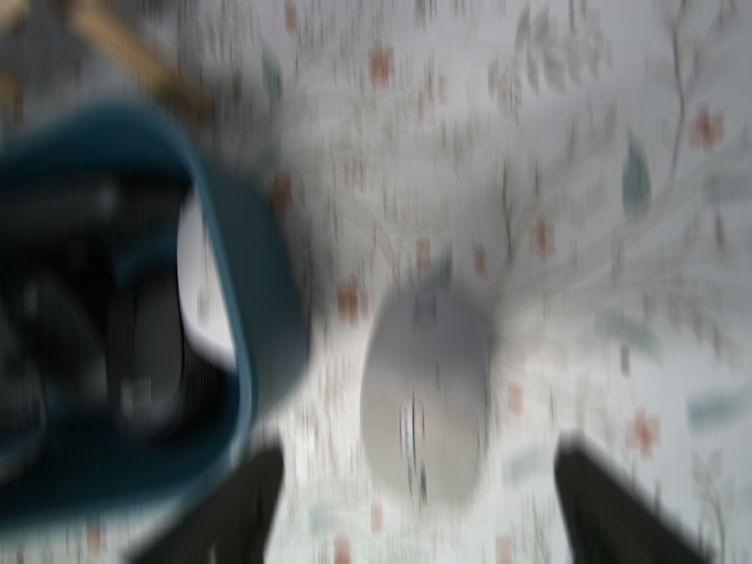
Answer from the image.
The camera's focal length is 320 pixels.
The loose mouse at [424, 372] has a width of 2.4 inches.
